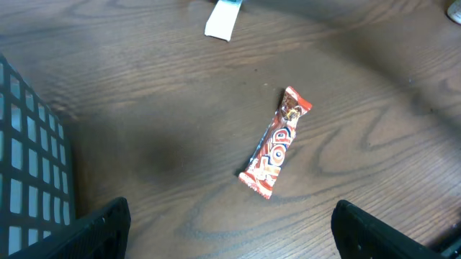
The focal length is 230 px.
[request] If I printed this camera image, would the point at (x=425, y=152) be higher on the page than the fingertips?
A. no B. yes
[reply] B
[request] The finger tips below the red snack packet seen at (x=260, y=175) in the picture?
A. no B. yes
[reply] B
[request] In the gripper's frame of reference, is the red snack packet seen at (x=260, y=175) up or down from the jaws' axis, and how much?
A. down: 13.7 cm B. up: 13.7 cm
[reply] A
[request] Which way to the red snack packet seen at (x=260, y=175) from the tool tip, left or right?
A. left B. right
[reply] B
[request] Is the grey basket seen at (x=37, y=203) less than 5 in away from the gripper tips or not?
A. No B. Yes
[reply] A
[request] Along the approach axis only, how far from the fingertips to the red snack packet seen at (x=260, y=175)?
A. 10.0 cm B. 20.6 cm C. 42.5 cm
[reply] B
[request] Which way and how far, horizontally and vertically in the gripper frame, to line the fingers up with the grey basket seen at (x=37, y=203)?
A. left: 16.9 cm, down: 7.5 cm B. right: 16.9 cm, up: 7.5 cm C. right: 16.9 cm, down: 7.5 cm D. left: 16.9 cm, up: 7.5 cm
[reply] A
